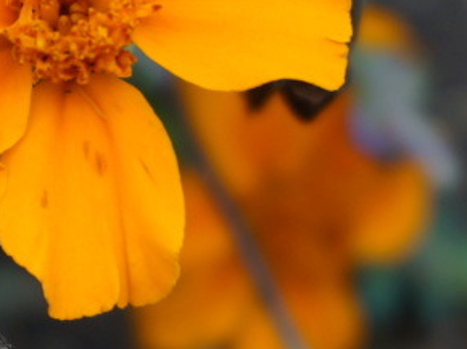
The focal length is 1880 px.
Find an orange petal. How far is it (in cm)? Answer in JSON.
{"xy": [92, 198], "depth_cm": 12.2}
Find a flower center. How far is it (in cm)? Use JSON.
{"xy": [78, 18], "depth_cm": 12.4}
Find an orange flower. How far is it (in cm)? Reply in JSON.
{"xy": [70, 47], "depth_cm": 12.4}
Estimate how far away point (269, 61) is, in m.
0.120
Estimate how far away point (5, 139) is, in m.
0.121
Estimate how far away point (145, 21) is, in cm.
12.6
